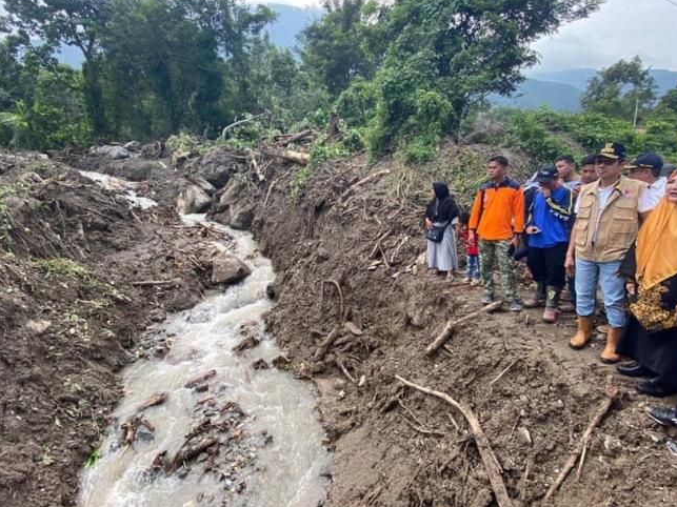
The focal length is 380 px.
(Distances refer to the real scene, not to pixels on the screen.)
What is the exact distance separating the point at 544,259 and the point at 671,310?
1.68 metres

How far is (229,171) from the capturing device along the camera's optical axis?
17.2 metres

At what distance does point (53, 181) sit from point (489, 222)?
470 inches

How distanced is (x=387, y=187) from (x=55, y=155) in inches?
942

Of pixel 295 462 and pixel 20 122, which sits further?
pixel 20 122

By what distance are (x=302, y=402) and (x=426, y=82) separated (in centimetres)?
975

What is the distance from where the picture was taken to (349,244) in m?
8.45

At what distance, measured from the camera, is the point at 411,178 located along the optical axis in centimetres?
890

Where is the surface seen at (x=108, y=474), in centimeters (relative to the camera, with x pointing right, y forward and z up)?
(-303, 521, -293)

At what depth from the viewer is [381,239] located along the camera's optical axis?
7.81 metres

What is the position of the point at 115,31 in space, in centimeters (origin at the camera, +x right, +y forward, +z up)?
(-1465, 2520, 1464)

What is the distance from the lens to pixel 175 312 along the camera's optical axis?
9.26 meters

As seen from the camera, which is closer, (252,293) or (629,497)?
(629,497)

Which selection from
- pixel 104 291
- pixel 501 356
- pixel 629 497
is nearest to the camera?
pixel 629 497

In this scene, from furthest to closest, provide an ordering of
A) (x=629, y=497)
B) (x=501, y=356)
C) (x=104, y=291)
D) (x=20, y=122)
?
(x=20, y=122) > (x=104, y=291) > (x=501, y=356) > (x=629, y=497)

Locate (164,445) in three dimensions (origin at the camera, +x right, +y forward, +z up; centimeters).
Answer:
(-250, 566, -277)

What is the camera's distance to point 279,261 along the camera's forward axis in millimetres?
11122

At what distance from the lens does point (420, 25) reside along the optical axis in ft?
41.8

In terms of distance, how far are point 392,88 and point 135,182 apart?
14.4 m

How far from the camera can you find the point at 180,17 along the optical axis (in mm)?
25867

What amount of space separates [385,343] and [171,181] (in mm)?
16093

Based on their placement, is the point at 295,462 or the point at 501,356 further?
the point at 295,462

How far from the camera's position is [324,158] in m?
12.4
